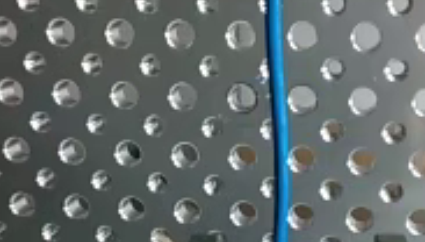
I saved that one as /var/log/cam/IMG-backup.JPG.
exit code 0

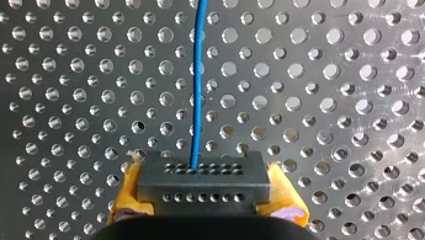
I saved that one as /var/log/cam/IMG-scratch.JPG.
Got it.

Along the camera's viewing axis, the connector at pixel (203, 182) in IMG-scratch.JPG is 11.3 centimeters out.
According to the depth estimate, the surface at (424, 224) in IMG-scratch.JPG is 23.7 centimeters from the camera.
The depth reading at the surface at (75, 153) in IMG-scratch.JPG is 25.8 centimeters.
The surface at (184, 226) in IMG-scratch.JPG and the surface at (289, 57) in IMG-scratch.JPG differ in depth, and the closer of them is the surface at (184, 226) in IMG-scratch.JPG.
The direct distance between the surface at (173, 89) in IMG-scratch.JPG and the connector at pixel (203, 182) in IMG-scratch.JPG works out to 13.3 centimeters.
